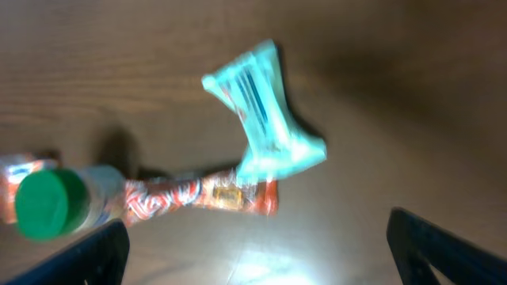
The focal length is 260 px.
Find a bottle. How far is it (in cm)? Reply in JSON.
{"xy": [69, 200], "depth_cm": 23.5}
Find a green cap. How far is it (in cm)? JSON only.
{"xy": [51, 195], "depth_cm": 23.6}
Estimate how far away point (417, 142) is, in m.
0.238
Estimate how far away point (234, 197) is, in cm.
25.8
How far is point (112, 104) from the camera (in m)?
0.323
